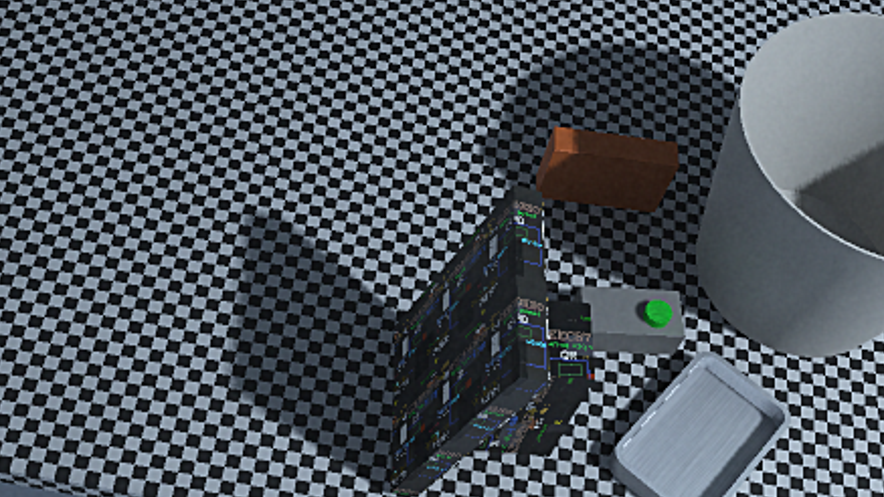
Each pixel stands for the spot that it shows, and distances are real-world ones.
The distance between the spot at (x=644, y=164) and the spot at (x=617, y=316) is 0.139 metres.
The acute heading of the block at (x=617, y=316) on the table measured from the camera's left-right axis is 2°.
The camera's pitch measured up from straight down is 35°.
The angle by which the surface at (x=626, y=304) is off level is 0°.
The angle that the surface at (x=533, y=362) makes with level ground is 16°.
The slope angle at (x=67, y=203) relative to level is 0°.
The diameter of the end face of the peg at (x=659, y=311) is 0.022 metres.
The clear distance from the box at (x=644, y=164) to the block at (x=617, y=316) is 0.102 metres.
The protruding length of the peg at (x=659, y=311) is 0.009 metres.
